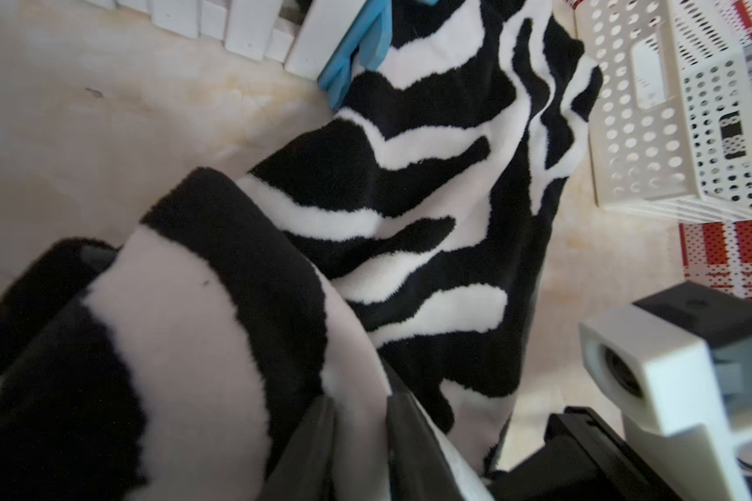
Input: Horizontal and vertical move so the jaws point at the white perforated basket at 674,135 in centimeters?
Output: The move is 29.4 centimetres to the right and 4.8 centimetres up.
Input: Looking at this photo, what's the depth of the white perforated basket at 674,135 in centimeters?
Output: It's 27.6 centimetres away.
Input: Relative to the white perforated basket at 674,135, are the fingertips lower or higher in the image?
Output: In the image, the fingertips appear lower than the white perforated basket at 674,135.
